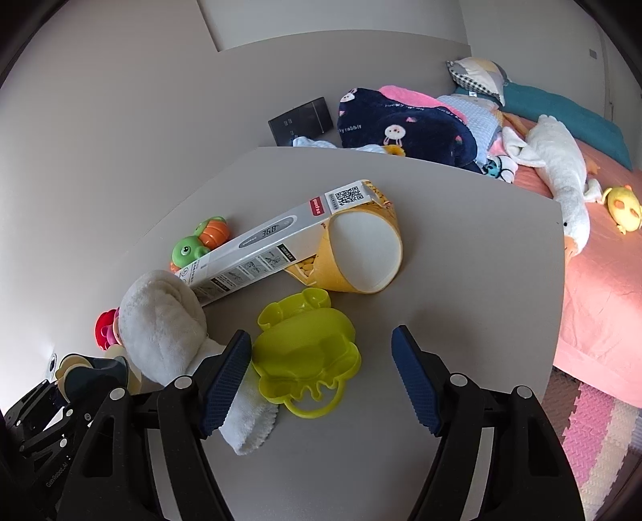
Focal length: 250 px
**The rolled white towel at pixel (165, 325) vs the tipped yellow paper cup at pixel (361, 257): is the first one nearer the camera?**
yes

**From where this photo was taken, how far away is point (303, 207)? Roughly is fine.**
157 mm

**Check the photo: how much farther is point (234, 199) than point (514, 283)? Roughly is fine.**
170 mm

